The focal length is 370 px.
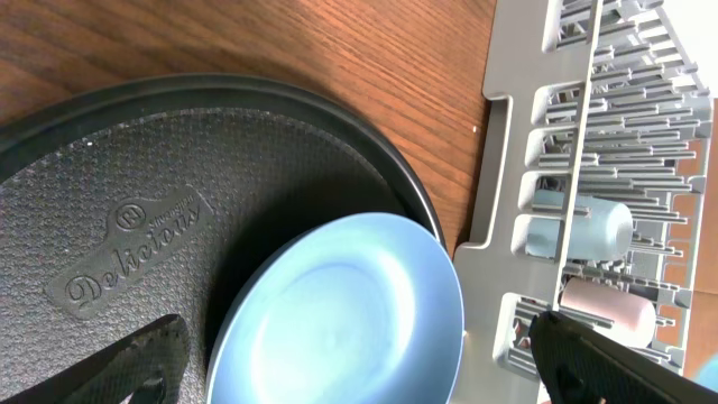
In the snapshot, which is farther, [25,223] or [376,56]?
[376,56]

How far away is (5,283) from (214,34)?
166 millimetres

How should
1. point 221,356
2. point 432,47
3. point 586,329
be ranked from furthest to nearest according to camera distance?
point 432,47 > point 221,356 > point 586,329

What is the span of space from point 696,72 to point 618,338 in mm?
413

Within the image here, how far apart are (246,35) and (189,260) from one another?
14.3 centimetres

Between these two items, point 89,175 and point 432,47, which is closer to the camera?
point 89,175

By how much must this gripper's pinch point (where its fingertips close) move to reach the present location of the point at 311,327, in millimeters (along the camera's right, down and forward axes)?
(-36, 57, 169)

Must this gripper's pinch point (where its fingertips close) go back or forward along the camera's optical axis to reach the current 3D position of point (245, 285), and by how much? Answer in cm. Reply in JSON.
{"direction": "forward", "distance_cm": 11.7}

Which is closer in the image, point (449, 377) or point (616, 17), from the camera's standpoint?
point (449, 377)

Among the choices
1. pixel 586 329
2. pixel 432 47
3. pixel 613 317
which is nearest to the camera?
pixel 586 329

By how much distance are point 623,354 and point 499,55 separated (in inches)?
14.11

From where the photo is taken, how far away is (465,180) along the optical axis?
0.367 meters

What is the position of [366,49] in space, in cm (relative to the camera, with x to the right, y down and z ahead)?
(0.4, -12.0, 28.6)

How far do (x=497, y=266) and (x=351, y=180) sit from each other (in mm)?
157

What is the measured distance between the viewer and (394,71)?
305 millimetres

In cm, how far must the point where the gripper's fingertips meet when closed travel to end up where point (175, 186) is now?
15.8

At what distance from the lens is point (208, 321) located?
8.70 inches

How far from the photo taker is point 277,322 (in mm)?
248

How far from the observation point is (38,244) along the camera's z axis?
0.171 meters

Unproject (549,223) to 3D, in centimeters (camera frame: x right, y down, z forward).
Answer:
(16.2, 1.8, 31.4)

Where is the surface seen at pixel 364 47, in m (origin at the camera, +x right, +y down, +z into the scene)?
(0.002, -0.121, 0.284)

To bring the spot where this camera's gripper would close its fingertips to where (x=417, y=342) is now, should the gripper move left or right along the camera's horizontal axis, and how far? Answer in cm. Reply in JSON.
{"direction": "right", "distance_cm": 4.9}

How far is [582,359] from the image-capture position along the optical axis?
0.075 m

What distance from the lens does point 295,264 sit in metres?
0.253

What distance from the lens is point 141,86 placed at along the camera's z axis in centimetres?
18.2

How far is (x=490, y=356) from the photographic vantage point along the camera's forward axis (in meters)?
0.316
